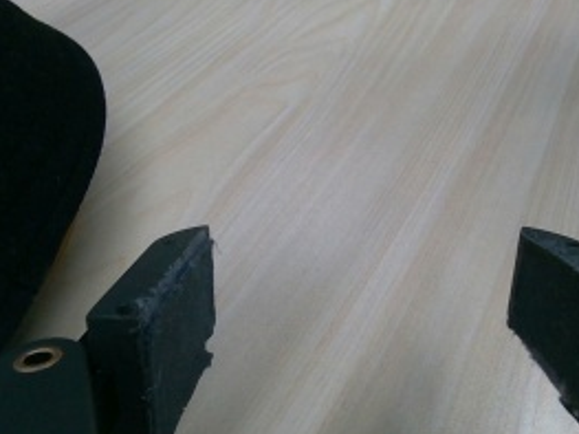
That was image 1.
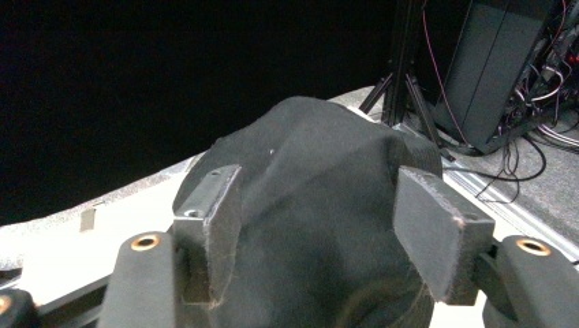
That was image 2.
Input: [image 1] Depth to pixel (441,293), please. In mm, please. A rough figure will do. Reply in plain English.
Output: It's about 172 mm away.
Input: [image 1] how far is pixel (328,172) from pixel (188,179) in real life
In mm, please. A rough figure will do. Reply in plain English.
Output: ~64 mm
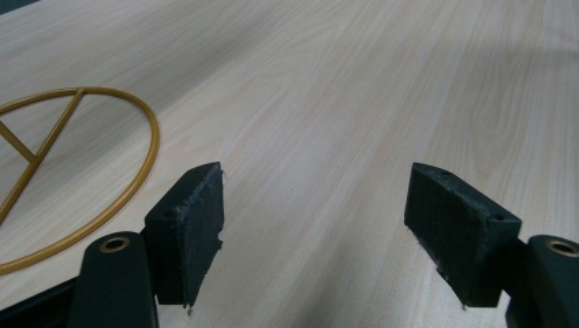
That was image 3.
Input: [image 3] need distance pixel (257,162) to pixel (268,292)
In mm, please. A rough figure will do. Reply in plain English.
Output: Somewhere around 86 mm.
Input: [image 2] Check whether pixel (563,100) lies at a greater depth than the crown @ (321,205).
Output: yes
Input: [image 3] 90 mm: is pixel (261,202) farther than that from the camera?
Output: yes
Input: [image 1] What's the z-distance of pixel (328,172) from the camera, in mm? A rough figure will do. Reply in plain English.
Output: Roughly 217 mm from the viewpoint.
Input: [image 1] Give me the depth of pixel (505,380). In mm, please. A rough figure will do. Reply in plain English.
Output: The camera is 149 mm from pixel (505,380).
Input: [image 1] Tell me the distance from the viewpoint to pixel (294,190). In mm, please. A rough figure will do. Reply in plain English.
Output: About 212 mm.
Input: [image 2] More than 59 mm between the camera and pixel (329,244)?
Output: yes
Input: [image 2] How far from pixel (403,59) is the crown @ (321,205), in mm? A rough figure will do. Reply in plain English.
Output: About 1323 mm.
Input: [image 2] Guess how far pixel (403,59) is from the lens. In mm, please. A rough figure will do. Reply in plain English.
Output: Roughly 1281 mm from the viewpoint.
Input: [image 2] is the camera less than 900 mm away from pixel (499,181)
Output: no
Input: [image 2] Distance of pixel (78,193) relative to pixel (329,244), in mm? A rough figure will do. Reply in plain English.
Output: roughly 1316 mm
